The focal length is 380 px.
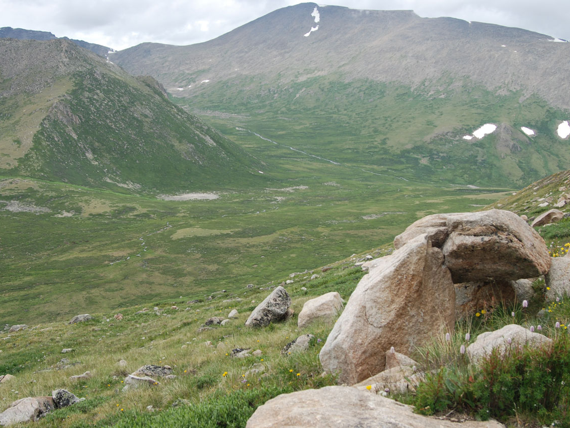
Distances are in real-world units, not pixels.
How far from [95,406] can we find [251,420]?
29.4 feet

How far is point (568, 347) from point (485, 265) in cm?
504

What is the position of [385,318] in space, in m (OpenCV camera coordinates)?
(2.55, 2.67, 9.60)

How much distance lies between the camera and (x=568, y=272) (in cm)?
1091

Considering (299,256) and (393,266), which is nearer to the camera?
(393,266)

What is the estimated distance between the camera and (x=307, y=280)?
36.9 metres

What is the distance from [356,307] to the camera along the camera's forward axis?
10.1 m

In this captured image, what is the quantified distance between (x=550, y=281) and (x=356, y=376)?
6711 mm

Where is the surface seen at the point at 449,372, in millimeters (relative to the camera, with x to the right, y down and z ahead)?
(2761, 2668, 6310)

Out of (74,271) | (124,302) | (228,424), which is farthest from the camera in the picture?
(74,271)

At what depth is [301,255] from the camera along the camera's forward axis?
7435cm

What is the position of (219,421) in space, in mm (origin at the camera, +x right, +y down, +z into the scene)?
(-1309, 4162, 7566)

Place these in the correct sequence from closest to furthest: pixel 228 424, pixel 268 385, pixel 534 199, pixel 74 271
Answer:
pixel 228 424
pixel 268 385
pixel 534 199
pixel 74 271

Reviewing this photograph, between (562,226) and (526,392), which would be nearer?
(526,392)

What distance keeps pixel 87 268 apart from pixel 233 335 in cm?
5669

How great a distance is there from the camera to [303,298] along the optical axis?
83.9 ft

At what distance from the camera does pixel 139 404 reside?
1065 centimetres

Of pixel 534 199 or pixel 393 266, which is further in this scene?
pixel 534 199

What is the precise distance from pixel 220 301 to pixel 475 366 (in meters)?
34.8

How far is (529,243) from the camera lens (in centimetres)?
1073

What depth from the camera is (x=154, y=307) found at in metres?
41.6

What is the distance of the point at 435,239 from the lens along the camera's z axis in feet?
37.3

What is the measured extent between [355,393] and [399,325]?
3.67 meters
